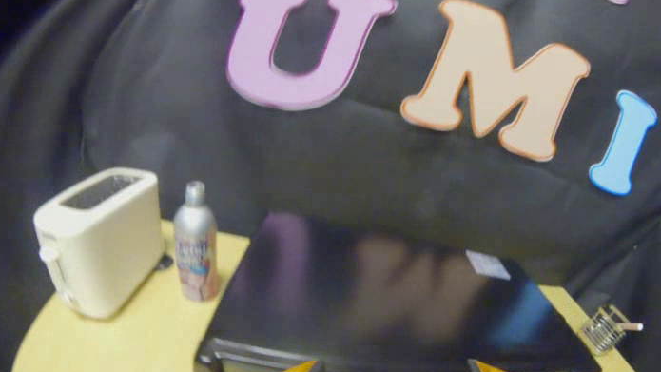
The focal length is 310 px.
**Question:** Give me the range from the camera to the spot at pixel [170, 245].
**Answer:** The depth is 21 inches.

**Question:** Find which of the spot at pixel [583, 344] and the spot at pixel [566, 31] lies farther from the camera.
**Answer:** The spot at pixel [566, 31] is deeper.

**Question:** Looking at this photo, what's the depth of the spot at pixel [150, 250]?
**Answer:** Depth: 18 inches.

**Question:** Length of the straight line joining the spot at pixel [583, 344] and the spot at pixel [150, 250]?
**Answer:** ~24 inches

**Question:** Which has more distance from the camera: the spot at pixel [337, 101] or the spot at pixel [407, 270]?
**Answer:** The spot at pixel [337, 101] is more distant.

